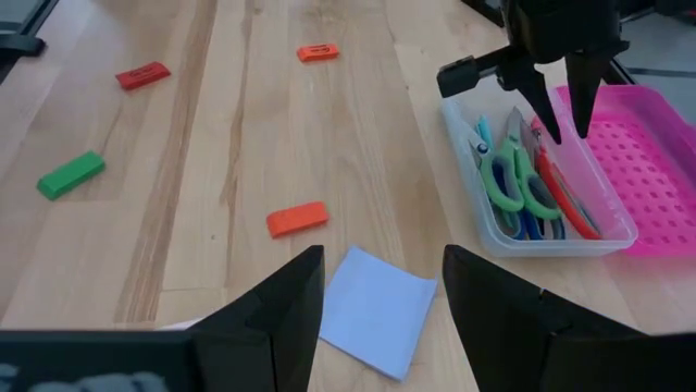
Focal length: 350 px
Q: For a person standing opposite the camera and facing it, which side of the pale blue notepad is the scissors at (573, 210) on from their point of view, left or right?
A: Left.
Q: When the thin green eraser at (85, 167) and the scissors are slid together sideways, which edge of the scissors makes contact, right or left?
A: Left.
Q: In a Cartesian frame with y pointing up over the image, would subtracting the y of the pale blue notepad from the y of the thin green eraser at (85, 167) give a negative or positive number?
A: Positive.
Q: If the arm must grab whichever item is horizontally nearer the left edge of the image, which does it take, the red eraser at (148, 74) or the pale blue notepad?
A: The red eraser.
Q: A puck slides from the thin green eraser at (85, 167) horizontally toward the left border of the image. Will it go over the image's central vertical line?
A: No.
